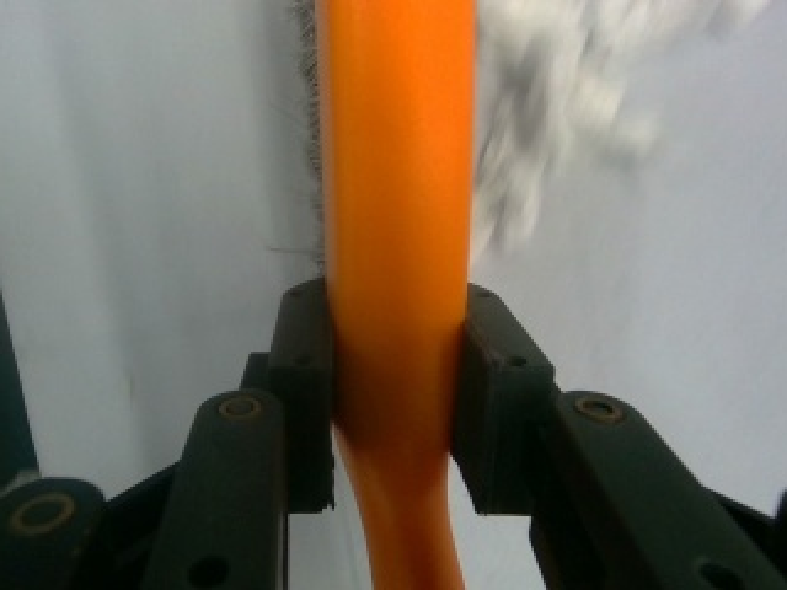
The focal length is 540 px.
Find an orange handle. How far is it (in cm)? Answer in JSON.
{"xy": [394, 43], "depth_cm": 7.5}
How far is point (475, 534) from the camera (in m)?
0.18
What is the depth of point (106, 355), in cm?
18.7
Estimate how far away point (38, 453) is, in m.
0.19
